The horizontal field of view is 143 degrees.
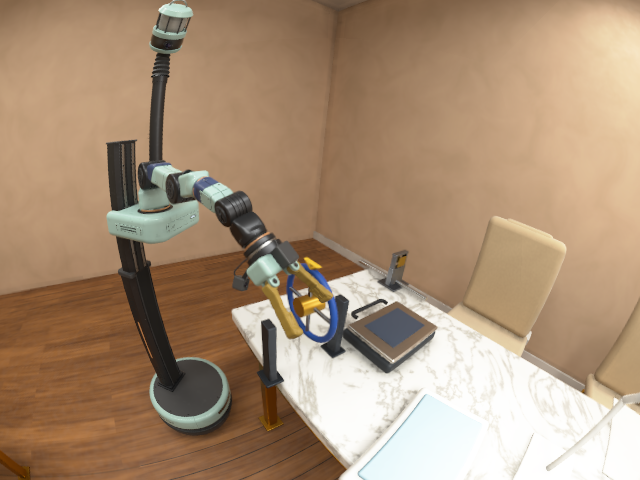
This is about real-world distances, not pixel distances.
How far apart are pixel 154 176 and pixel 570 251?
2.264 m

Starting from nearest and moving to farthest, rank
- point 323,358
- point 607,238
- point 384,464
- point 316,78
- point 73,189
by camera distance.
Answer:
point 384,464
point 323,358
point 607,238
point 73,189
point 316,78

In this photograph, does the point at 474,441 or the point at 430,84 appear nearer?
the point at 474,441

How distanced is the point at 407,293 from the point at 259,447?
1.029 metres

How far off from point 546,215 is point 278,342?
1.873 meters

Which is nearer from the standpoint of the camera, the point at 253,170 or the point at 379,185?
the point at 379,185

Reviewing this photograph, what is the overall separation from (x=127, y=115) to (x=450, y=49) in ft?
9.567

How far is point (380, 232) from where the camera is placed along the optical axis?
2.634 m

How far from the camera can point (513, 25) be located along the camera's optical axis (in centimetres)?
106.9

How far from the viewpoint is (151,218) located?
1.972ft

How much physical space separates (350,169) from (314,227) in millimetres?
1032

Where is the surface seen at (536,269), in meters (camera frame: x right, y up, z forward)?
(1.089, -0.148, 0.967)

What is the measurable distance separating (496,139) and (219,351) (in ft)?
8.172

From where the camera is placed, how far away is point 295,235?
338.9cm

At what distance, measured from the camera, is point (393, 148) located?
231.9cm

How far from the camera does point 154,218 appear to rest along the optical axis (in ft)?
1.986

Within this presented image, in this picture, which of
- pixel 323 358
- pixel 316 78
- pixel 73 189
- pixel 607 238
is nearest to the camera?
pixel 323 358

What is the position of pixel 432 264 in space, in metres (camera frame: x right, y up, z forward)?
(1.022, -0.222, 2.179)

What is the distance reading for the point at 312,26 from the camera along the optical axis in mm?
2358

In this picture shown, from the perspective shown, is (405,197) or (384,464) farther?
(405,197)

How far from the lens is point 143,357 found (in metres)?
1.289

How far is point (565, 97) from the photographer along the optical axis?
981mm

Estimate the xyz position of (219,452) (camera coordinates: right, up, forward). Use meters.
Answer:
(-0.479, -1.013, 0.865)
